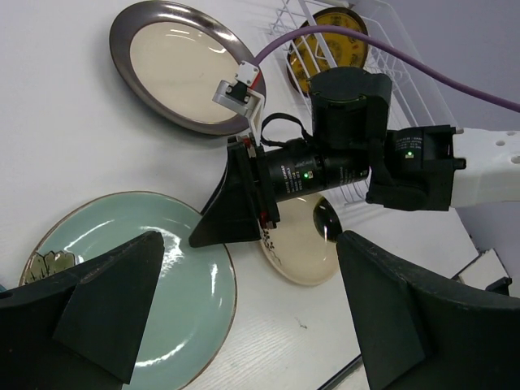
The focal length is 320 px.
**Question:** How far laterally do the gripper fingers have to travel to be aligned with the pale teal plate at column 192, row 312?
A: right 6.8 cm
B: left 6.8 cm
**Answer:** B

**Question:** How much more must the gripper move forward for its fingers to be level with the pale teal plate?
A: 1.7 cm
B: 3.6 cm
C: 7.8 cm
D: 16.8 cm
**Answer:** B

